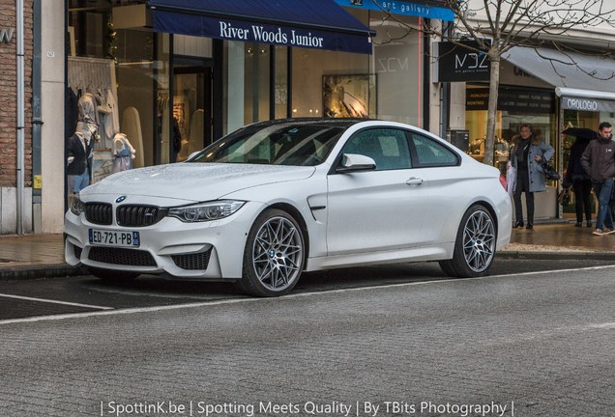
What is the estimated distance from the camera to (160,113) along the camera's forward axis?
1850 centimetres

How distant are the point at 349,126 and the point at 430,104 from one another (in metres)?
10.7

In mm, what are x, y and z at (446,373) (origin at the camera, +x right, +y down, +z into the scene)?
(766, 910, 6699)

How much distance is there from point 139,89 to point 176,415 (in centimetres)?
1313

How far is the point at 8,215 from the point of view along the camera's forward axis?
52.4ft

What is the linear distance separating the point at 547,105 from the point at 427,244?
530 inches

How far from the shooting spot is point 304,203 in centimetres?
1051

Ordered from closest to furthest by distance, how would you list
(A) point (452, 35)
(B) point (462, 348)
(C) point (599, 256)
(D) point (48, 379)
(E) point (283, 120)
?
(D) point (48, 379), (B) point (462, 348), (E) point (283, 120), (C) point (599, 256), (A) point (452, 35)

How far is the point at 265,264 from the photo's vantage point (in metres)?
10.2

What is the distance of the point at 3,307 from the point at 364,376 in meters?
3.95

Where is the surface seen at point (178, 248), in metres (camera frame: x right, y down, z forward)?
(-1.05, 0.33, 9.87)

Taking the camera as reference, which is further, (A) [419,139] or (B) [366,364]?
(A) [419,139]

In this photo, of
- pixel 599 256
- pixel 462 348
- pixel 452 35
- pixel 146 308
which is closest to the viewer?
pixel 462 348

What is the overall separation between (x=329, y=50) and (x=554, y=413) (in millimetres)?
13882

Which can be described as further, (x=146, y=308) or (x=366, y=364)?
(x=146, y=308)

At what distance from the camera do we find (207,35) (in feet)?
54.5

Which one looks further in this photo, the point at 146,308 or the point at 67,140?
the point at 67,140

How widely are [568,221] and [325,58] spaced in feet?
21.6

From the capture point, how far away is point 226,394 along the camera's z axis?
236 inches

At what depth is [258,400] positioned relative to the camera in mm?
5867

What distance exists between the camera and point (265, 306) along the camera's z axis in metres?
9.70

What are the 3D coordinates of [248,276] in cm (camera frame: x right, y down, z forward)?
(-49, 57, 1008)

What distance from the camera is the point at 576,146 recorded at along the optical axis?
22.9 m
